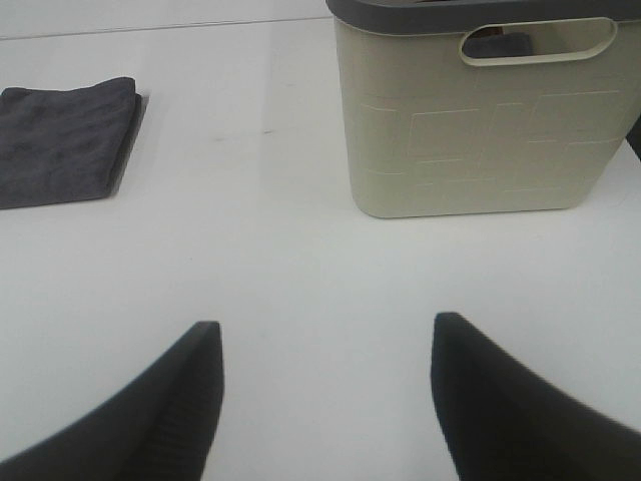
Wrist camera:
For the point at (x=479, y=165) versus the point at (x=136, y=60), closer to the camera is the point at (x=479, y=165).
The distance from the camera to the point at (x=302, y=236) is 17.6 in.
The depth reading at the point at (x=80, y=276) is 17.0 in.
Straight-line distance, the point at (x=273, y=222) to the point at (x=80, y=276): 6.7 in.
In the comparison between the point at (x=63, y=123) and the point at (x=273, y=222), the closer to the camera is the point at (x=273, y=222).
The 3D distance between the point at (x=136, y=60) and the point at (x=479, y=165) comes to 18.1 in.
